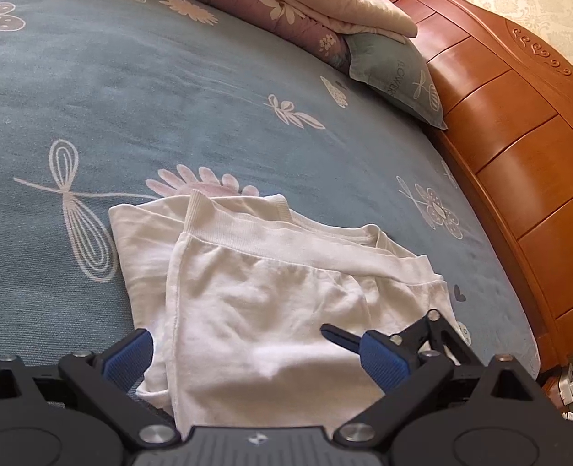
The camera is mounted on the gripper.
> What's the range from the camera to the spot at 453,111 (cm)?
108.2 cm
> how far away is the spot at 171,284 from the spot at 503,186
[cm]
104.2 cm
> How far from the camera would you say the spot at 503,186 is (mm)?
909 mm
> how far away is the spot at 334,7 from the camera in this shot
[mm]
859 mm
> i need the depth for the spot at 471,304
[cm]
55.2 cm
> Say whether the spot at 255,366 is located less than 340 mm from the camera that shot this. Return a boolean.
true
